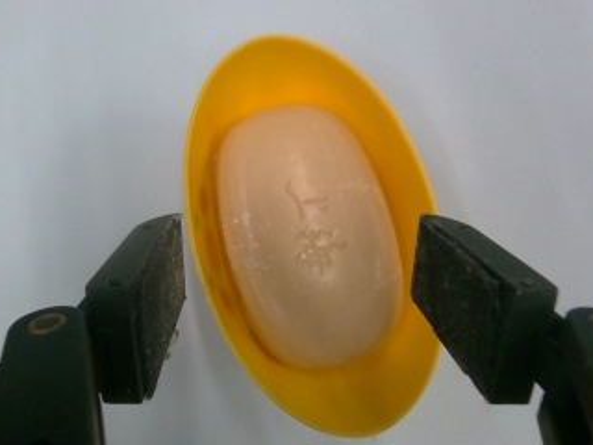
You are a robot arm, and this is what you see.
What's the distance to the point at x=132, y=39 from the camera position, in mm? 193 millimetres
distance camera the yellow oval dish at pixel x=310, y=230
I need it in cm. 11.6 centimetres
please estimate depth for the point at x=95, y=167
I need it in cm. 18.1 centimetres
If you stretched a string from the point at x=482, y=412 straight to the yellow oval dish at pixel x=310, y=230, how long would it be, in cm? 11.5 centimetres
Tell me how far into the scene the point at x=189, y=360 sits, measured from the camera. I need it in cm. 16.9 centimetres
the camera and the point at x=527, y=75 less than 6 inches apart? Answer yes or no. No
